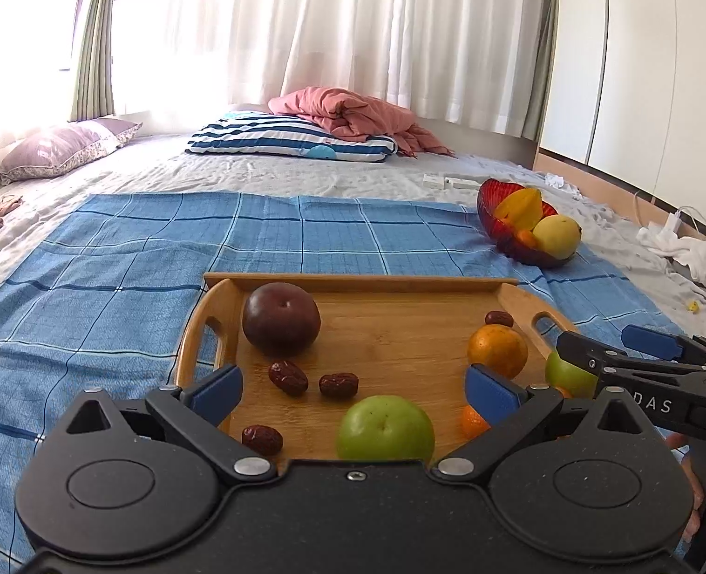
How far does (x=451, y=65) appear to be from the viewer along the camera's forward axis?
1450 mm

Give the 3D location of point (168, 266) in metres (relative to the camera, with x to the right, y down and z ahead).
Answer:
(-0.221, -0.024, 0.374)

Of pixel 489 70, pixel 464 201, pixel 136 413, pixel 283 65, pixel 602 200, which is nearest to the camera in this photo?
pixel 136 413

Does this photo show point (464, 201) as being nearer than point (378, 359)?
No

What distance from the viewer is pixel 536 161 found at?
158.9 cm

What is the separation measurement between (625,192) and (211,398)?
4.987 feet

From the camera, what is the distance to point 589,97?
3.659 feet

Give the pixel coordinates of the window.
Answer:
(27, 44)

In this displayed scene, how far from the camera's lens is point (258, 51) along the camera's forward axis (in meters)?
1.286

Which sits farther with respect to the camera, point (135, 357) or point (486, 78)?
point (486, 78)

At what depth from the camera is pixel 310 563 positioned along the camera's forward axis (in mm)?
38

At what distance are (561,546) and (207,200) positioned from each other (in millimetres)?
632

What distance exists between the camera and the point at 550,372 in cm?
25.5

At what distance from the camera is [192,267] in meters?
0.371

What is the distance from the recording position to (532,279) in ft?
1.560

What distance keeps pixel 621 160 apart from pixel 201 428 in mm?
1572

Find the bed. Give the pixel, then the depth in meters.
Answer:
(265, 170), 0.860 meters

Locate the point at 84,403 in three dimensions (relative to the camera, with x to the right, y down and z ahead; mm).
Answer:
(-75, 33, 71)

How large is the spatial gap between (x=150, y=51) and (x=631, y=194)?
2181 millimetres
